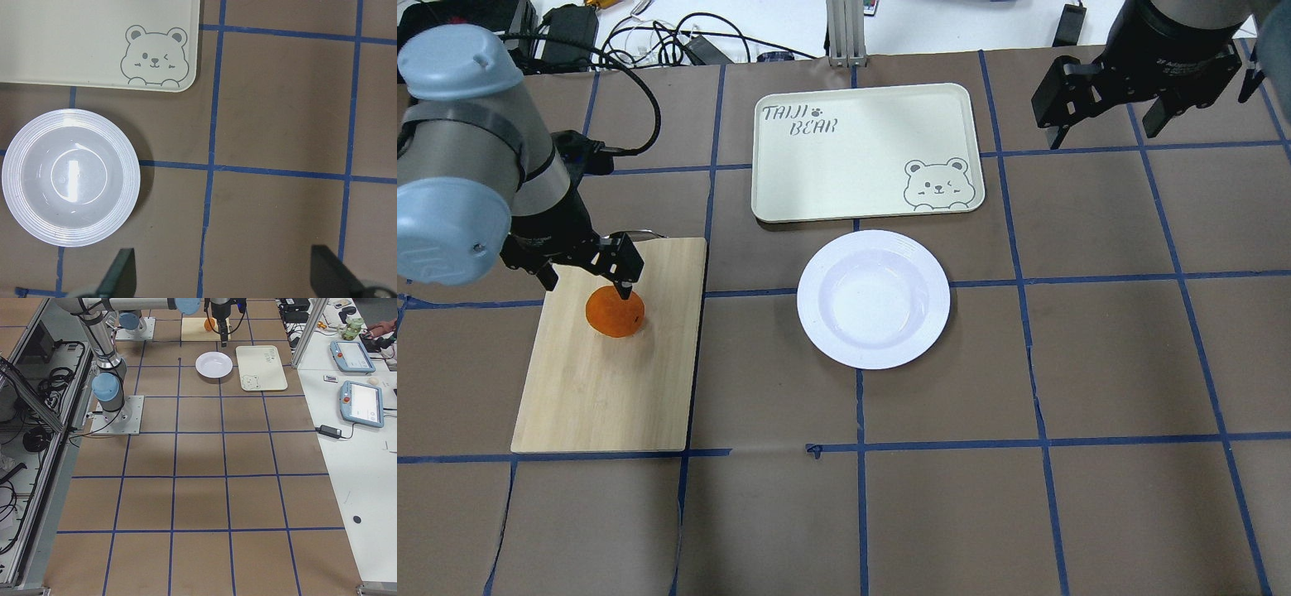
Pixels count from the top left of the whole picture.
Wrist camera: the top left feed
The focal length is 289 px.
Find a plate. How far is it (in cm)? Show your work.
Position in the image: (12, 181)
Edge pixels: (71, 109), (71, 246)
Size in pixels = 246 - 109 = 137 px
Physical size ≈ 22.1 cm
Distance from the camera = focal length · physical size / size in pixels = 289 · 22.1 / 137 = 46.6 cm
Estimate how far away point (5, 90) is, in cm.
49.2
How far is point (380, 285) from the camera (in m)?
0.502
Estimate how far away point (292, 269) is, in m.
0.502
